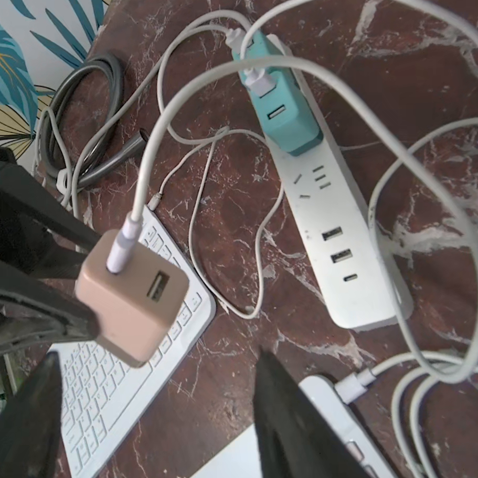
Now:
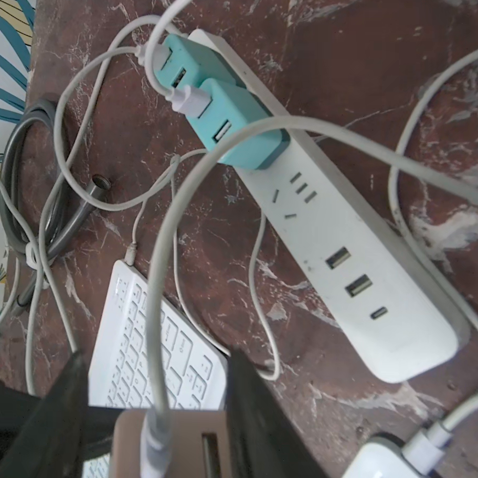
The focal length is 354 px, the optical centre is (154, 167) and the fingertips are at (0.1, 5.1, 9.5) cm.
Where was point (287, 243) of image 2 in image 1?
[295, 216]
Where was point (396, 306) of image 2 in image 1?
[364, 274]
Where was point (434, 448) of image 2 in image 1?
[359, 386]
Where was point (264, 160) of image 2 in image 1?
[298, 147]
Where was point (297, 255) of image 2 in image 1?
[301, 225]
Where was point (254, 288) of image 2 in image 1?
[257, 249]
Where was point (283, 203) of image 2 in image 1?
[301, 186]
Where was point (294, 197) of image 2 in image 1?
[312, 183]
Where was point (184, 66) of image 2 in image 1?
[262, 55]
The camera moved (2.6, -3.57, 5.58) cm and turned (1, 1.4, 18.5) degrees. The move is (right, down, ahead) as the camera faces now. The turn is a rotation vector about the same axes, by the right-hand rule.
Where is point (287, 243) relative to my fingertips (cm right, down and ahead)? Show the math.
Same point in image 1: (295, 216)
Lens distortion: small
Without the rotation = (295, 216) rotated by (-1, -1.4, -18.5) degrees = (295, 176)
Parallax in y = 176 - 243 = -67 px
Pixels from centre = 176 - 167 = 9 px
Depth = (focal length * move down - pixels from centre * move ahead) / parallax = (354 * (-3.57) - 9 * 5.58) / (-67) = (-1263.78 - 50.22) / (-67) = -1314 / (-67) = 19.6 cm
Right of the camera: about 7.4 cm
Down from the camera: about 3.9 cm
From the fingertips = (right, down, depth) - fingertips = (7.4, 3.9, 19.6) - (0.1, 5.1, 9.5) = (7.3, -1.2, 10.1) cm
Would closing now pinch that exact spot? no
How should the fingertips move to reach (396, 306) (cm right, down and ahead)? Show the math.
Same point in image 1: (364, 274)
Lens distortion: small
Without the rotation = (364, 274) rotated by (-1, -1.4, -18.5) degrees = (377, 209)
Parallax in y = 209 - 306 = -97 px
Pixels from centre = 209 - 167 = 42 px
Depth = (focal length * move down - pixels from centre * move ahead) / parallax = (354 * (-3.57) - 42 * 5.58) / (-97) = (-1263.78 - 234.36) / (-97) = -1498.14 / (-97) = 15.4 cm
Right of the camera: about 10.5 cm
Down from the camera: about 5.6 cm
From the fingertips = (right, down, depth) - fingertips = (10.5, 5.6, 15.4) - (0.1, 5.1, 9.5) = (10.4, 0.5, 5.9) cm
Would closing now pinch that exact spot? no
